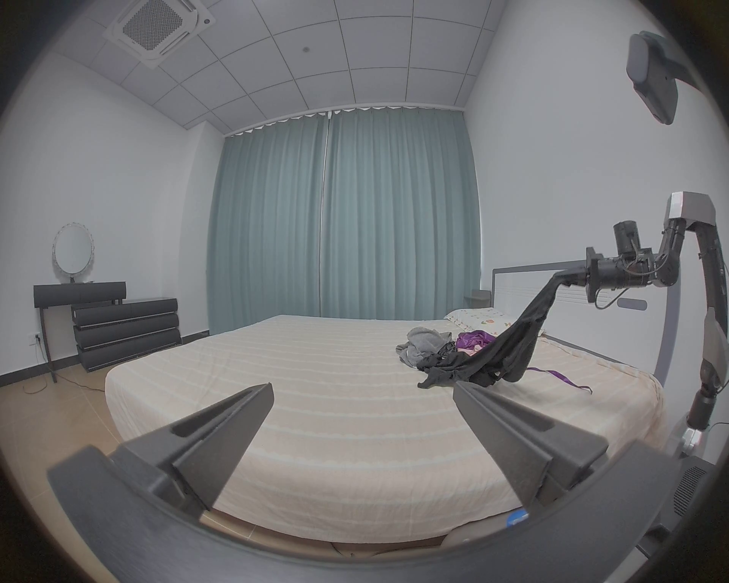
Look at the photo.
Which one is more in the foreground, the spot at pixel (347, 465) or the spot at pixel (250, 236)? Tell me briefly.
Looks like the spot at pixel (347, 465).
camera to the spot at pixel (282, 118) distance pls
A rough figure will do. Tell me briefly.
The camera is 6 feet from the spot at pixel (282, 118).
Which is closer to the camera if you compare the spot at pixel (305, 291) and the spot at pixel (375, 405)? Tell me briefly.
The spot at pixel (375, 405) is closer.
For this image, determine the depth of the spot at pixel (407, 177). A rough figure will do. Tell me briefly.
I'd estimate 6 feet.
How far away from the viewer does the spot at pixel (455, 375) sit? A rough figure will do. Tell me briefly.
It's 2 feet away.
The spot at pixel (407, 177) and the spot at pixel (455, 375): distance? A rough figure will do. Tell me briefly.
Roughly 7 feet.
